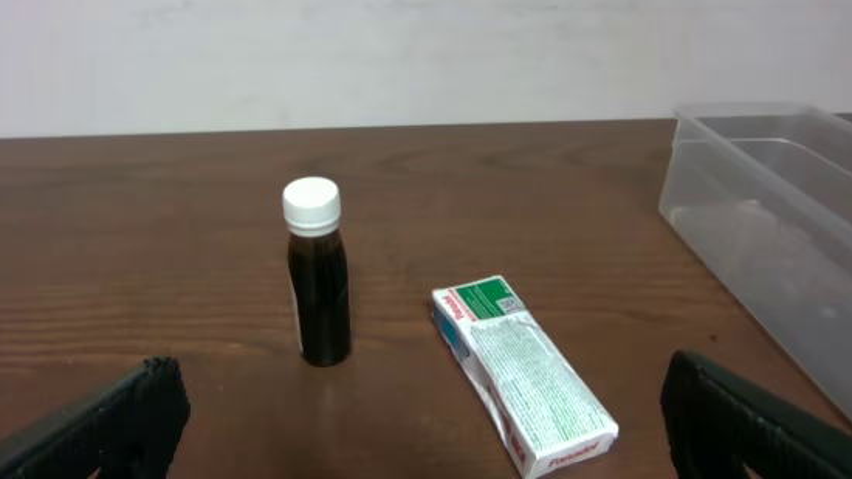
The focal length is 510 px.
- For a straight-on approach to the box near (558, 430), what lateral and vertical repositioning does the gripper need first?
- right 0.071 metres, down 0.133 metres
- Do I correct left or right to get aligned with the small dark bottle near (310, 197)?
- left
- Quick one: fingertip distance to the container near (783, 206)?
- approximately 0.317 metres
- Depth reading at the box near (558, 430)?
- approximately 0.240 metres
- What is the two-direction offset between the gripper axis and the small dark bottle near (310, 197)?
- left 0.052 metres, down 0.040 metres
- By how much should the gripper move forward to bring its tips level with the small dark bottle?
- approximately 0.162 metres
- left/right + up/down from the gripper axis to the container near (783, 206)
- right 0.231 metres, down 0.068 metres
